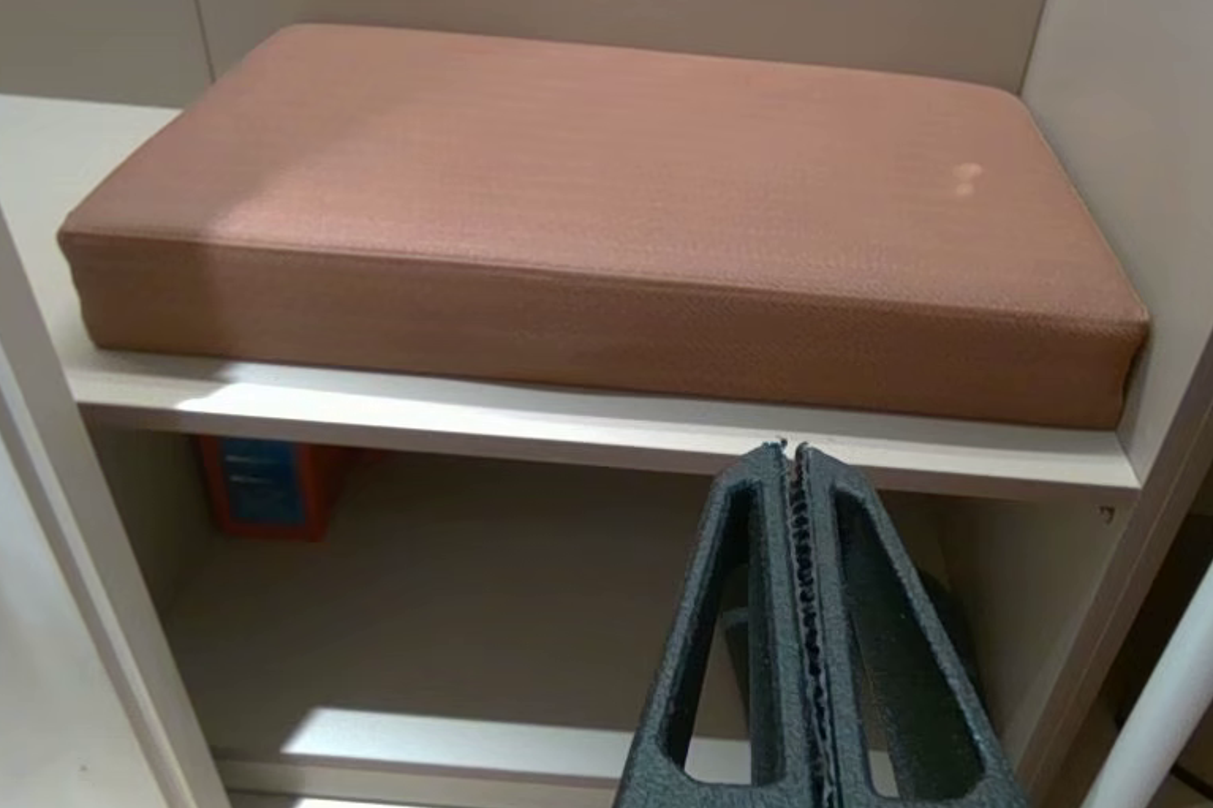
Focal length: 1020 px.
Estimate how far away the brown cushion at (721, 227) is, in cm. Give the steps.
True size ≈ 67.4 cm
Edges: (108, 177), (1113, 259)
Size in the image = √((1113 - 108)² + (259 - 177)²) = 1008 px
Distance = focal length × true size / size in the image = 1020 × 67.4 / 1008 = 68.2 cm
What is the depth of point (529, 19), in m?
0.939
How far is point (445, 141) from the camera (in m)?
0.743
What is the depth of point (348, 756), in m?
0.887
